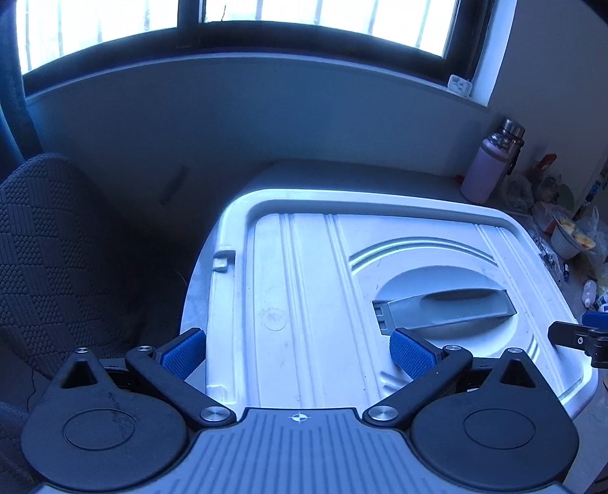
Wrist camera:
Prompt: Not the pixel distance, the real one: how far is the spot at pixel (459, 366) from the white lid located at (312, 274) in inches?
Response: 4.4 in

Prompt: Estimate the distance from the camera to the spot at pixel (352, 158). (in inches)
Response: 24.7 in

Prompt: Range to the spot at pixel (246, 328) in inches?
Response: 5.7 in

